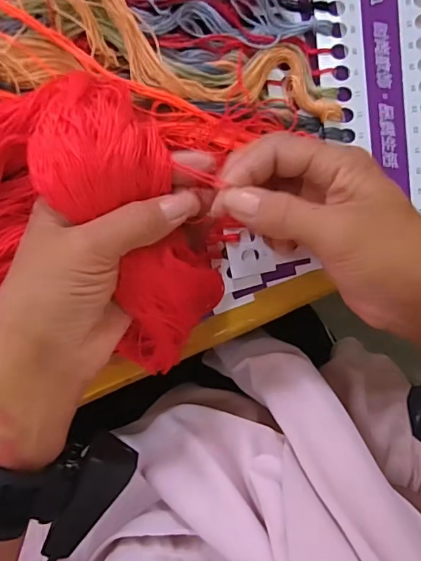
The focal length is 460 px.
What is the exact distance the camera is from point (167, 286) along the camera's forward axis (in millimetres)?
255

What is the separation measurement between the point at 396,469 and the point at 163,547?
20.3cm

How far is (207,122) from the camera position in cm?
29.7

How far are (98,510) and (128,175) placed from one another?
0.631 feet

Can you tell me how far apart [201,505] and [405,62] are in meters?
0.298

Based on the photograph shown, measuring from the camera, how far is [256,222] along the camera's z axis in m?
0.234

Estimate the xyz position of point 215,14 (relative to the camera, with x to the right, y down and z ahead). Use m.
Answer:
(0.004, -0.167, 0.298)

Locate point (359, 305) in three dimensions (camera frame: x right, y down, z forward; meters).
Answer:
(0.082, 0.014, 0.249)

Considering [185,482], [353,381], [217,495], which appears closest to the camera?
[217,495]

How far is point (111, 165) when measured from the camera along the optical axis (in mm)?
232

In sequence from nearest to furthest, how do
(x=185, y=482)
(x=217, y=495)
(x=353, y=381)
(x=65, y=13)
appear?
1. (x=217, y=495)
2. (x=185, y=482)
3. (x=65, y=13)
4. (x=353, y=381)

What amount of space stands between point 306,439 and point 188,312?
9.8 centimetres

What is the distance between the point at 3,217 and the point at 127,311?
0.329 feet

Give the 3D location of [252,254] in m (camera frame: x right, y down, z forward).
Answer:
(0.029, -0.017, 0.316)

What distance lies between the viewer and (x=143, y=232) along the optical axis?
0.236m

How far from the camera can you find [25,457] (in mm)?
238

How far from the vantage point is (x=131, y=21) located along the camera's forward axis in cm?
29.4

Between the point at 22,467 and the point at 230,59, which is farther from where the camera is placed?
the point at 230,59

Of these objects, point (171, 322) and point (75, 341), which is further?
point (171, 322)

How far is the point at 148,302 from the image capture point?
25.9 centimetres

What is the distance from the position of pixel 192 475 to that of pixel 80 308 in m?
0.113

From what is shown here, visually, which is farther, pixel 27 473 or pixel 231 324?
pixel 231 324

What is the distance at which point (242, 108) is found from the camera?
0.957 ft
